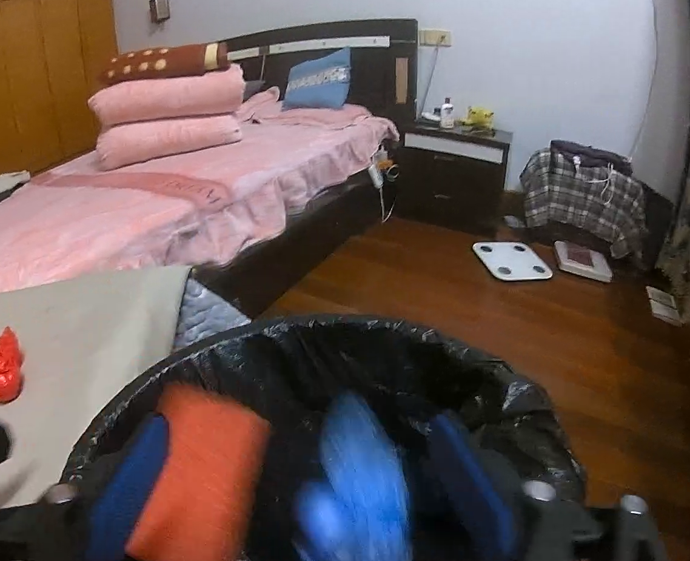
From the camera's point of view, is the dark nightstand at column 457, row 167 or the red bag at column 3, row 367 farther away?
dark nightstand
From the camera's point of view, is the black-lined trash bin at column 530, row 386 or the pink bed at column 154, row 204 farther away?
pink bed
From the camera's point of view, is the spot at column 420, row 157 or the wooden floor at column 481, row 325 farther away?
spot at column 420, row 157
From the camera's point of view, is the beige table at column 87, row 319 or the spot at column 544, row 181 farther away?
spot at column 544, row 181
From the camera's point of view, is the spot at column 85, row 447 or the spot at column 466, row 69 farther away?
spot at column 466, row 69
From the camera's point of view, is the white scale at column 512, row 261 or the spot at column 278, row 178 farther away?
white scale at column 512, row 261
